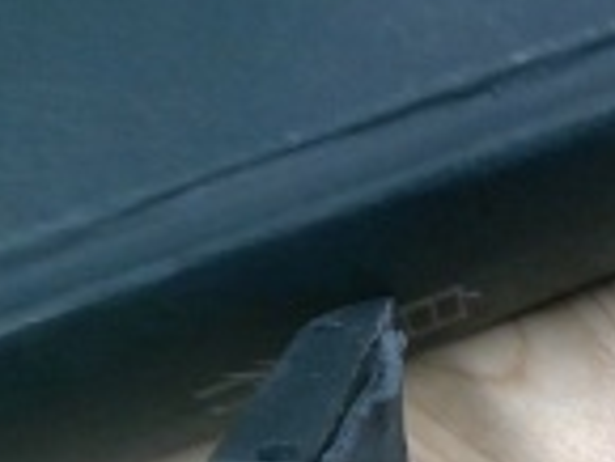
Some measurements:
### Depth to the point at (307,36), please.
4.2 inches

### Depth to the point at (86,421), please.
4.2 inches

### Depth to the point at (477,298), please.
4.3 inches

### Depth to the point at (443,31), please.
4.1 inches

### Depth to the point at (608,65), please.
3.8 inches

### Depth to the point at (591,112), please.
3.8 inches

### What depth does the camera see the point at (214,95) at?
4.1 inches

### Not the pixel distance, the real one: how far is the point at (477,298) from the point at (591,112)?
1.0 inches

